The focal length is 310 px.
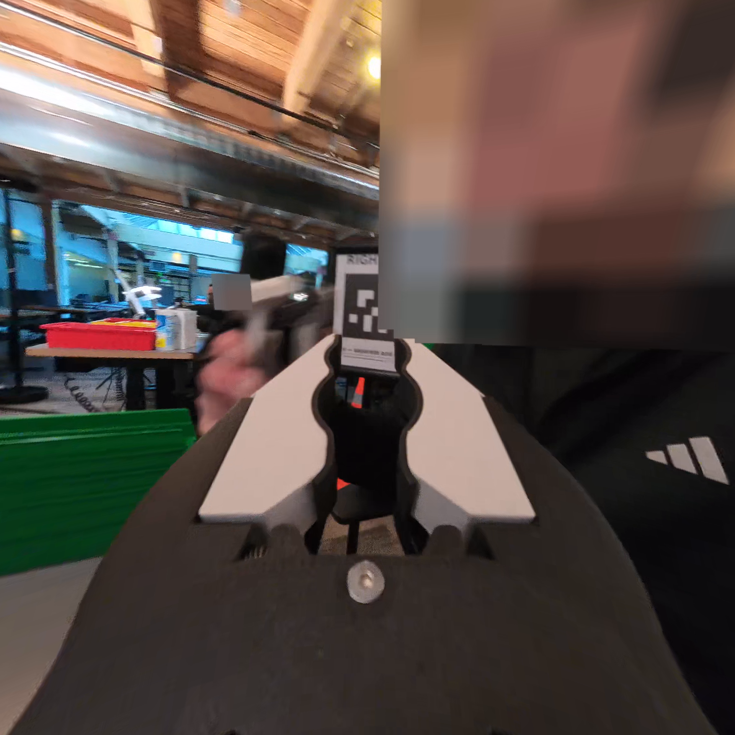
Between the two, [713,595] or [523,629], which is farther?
[713,595]

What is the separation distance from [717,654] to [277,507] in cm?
24.1

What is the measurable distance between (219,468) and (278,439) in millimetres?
15

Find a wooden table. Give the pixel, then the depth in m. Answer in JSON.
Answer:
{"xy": [111, 353], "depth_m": 1.471}

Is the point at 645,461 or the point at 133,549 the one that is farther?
the point at 645,461

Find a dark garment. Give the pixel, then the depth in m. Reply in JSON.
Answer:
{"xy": [636, 517], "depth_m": 0.189}

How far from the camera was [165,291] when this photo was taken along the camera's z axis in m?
4.736

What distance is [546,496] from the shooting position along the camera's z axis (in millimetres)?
66

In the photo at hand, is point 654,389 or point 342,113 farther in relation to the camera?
point 342,113

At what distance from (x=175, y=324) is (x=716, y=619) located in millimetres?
1980

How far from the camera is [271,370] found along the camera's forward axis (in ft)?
0.703

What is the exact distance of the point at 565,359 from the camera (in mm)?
261

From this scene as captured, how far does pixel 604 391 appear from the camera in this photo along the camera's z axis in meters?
0.228

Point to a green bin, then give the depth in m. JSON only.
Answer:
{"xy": [79, 477], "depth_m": 0.407}

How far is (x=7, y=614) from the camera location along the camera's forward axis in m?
0.353

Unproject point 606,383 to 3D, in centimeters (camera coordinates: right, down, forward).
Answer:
(17.7, 1.2, 22.9)

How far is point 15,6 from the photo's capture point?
83.46 inches

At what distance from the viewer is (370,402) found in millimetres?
997

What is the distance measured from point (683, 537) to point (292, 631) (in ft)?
0.760

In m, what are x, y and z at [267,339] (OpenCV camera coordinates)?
(-0.064, -0.018, 0.197)
